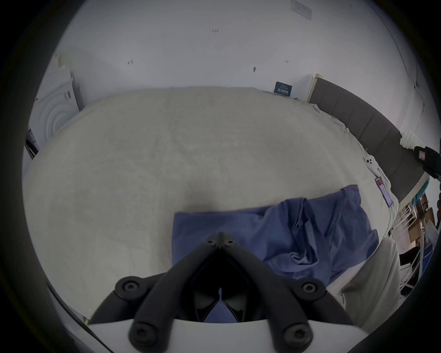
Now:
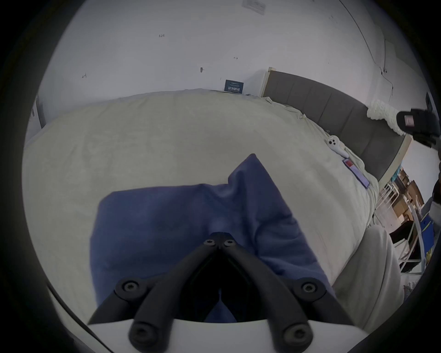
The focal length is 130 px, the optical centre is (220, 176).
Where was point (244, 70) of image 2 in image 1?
[293, 74]
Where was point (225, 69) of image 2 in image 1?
[275, 71]
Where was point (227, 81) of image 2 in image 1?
[277, 82]
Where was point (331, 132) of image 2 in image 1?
[369, 151]
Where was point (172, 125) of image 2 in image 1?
[259, 133]
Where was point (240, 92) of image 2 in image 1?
[289, 95]
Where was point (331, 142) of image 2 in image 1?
[368, 161]
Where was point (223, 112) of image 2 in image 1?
[290, 122]
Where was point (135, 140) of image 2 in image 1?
[234, 144]
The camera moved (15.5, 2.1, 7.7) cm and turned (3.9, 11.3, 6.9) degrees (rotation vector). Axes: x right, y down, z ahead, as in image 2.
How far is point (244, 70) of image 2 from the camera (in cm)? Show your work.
In image 1: (293, 74)
Lens distortion: too large to triangulate
Estimated depth ≈ 89.4 cm
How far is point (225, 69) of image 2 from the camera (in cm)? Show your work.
In image 1: (275, 71)
Lens distortion: too large to triangulate
Estimated depth ≈ 84.5 cm
